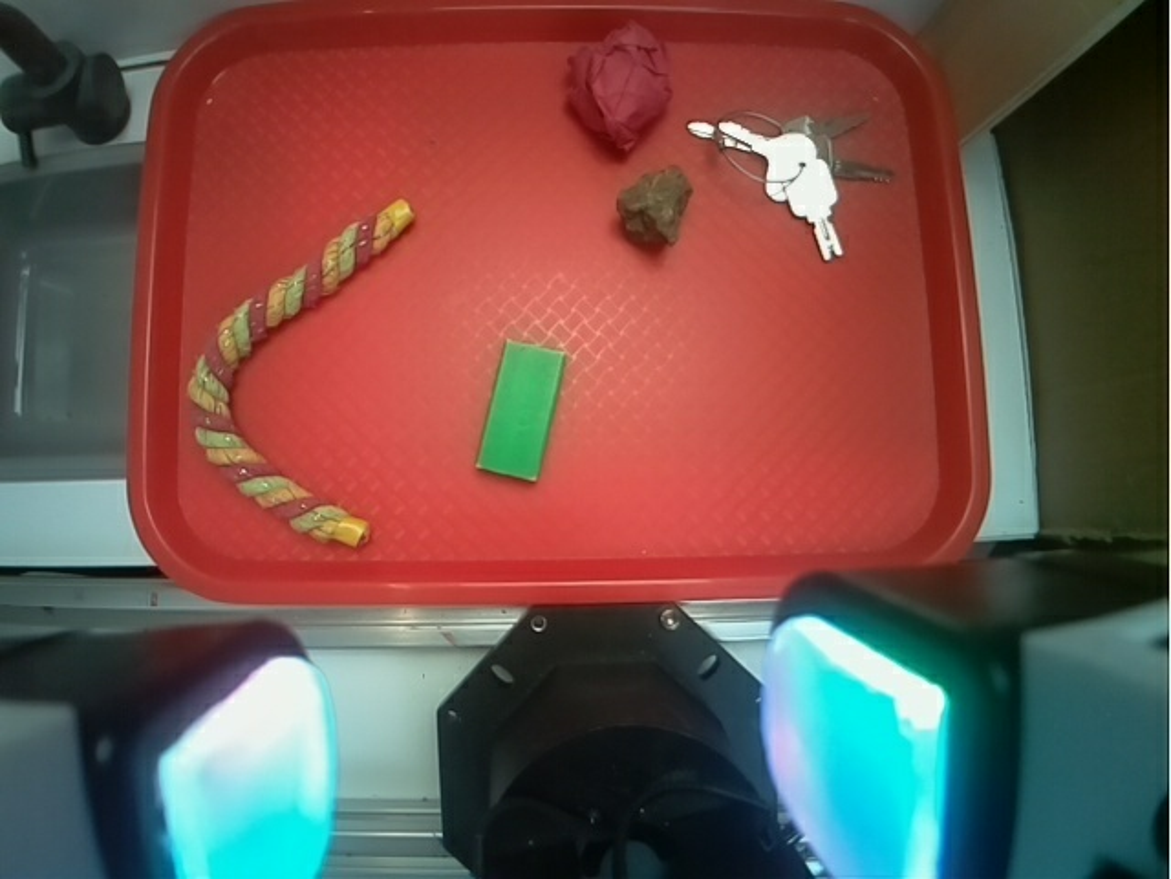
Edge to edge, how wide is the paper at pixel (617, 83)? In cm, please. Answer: 5.2cm.
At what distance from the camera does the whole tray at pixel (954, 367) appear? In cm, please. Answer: 28.7cm.
